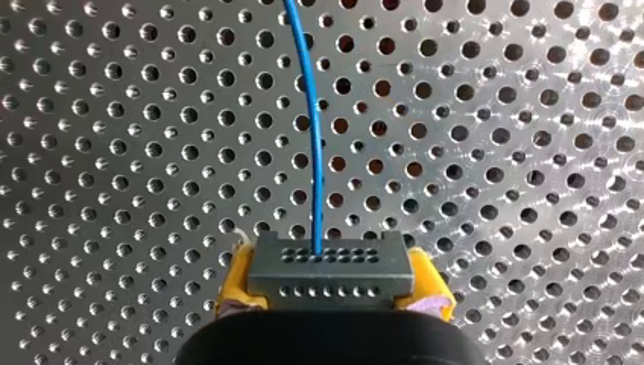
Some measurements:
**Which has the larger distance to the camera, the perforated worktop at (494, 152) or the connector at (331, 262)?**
The perforated worktop

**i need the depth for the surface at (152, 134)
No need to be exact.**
25 centimetres

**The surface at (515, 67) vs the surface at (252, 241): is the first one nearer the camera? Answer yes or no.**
Yes

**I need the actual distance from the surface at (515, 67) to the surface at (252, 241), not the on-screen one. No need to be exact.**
16 centimetres

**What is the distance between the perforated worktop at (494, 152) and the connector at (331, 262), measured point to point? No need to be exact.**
16 centimetres

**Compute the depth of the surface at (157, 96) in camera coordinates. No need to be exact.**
24 centimetres

